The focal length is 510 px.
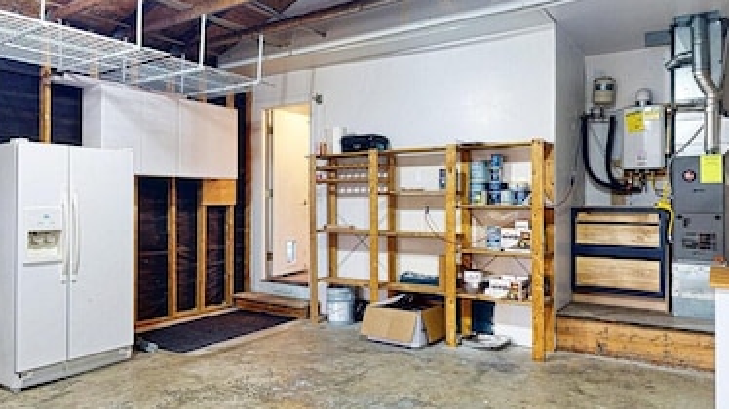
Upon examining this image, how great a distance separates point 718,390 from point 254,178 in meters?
5.16

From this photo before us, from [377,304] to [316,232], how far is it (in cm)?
105

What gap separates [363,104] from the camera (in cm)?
559

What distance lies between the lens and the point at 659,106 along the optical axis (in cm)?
460

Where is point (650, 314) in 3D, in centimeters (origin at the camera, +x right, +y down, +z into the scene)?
(246, 94, 444)

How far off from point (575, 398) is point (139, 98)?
459 cm

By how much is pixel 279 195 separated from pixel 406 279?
224cm

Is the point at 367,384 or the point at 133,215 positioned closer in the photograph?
the point at 367,384

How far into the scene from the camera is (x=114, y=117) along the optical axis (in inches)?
190

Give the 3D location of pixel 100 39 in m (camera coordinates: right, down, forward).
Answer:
(-1.93, -1.21, 3.74)

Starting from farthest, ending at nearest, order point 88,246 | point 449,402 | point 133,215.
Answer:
point 133,215, point 88,246, point 449,402

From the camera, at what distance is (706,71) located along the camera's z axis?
426 centimetres

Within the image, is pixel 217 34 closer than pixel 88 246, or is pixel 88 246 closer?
pixel 88 246

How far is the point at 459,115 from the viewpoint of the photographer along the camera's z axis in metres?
5.03

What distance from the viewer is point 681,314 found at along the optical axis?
14.3 feet

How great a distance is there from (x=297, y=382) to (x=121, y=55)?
290 cm

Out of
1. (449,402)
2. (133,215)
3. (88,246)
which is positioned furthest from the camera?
(133,215)

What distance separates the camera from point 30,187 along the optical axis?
3.76 meters

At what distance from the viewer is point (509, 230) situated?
4.52 metres

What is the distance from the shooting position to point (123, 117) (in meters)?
4.91

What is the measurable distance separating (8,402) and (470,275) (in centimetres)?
362

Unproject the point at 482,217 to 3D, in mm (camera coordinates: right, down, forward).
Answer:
(1124, 116, 4895)

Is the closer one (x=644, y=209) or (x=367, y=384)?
(x=367, y=384)
